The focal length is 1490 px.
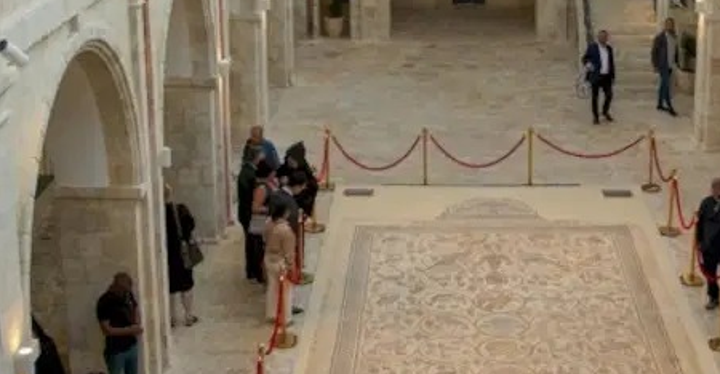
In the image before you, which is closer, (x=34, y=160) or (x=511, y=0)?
(x=34, y=160)

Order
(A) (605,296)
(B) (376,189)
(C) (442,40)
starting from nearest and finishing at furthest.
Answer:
(A) (605,296), (B) (376,189), (C) (442,40)

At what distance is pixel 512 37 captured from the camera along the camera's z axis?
29.7 metres

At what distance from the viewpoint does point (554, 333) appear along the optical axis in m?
15.1

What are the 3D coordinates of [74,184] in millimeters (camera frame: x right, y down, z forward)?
(-2508, -19, 13258)

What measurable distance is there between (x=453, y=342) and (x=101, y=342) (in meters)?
3.57

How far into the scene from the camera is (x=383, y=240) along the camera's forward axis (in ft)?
58.9

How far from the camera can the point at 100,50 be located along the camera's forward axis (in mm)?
12186

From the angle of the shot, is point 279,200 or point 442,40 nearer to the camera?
point 279,200

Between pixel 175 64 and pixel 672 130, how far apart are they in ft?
28.4

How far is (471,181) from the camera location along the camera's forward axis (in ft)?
66.5

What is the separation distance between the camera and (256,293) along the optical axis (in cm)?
1630

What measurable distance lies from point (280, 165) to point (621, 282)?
403 centimetres

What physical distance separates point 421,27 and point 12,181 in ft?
70.4

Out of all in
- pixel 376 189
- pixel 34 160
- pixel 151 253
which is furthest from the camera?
pixel 376 189

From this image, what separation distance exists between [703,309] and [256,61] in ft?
26.8

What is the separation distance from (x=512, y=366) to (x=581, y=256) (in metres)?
3.36

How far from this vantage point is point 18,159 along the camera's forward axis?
32.9ft

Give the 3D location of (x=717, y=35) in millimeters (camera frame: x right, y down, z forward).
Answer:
(5109, -2165, 21080)

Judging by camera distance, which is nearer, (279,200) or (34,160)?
(34,160)

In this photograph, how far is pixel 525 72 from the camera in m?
26.7

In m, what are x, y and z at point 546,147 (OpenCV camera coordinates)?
(2.75, -0.58, 21.84)

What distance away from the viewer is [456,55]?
28.3 m
